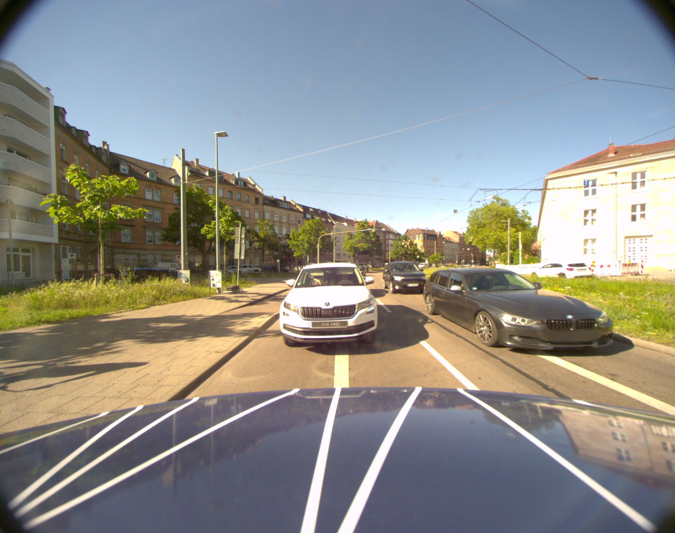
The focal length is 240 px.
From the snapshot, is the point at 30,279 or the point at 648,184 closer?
the point at 30,279

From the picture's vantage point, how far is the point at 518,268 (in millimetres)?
26817

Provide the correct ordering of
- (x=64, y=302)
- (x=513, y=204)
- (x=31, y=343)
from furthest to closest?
(x=513, y=204) → (x=64, y=302) → (x=31, y=343)

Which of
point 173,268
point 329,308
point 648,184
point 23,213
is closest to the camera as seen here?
point 329,308

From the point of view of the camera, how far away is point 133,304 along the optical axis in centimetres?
863

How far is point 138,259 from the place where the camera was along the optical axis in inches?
1505

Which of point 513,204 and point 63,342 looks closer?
point 63,342

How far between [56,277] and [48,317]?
25.8 metres

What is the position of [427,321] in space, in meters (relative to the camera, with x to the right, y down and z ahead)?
(2.59, 1.51, 6.89)

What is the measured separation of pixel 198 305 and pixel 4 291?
1425 cm

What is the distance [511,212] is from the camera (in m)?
55.6

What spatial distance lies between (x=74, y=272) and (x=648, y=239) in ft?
209

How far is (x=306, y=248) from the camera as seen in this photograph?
36.2 metres

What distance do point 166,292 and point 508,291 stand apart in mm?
12581

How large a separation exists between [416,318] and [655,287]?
30.4 ft

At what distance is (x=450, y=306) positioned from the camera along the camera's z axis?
18.4ft

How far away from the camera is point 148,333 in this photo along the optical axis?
5.72m

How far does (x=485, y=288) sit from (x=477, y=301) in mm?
1670

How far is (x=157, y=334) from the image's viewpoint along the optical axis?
224 inches

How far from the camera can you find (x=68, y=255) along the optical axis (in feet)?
77.1

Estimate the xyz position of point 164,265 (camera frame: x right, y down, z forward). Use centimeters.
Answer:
(-2750, -56, 3743)

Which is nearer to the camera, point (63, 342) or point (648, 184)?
point (63, 342)

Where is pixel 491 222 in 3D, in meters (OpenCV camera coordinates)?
(40.74, -12.40, 63.25)
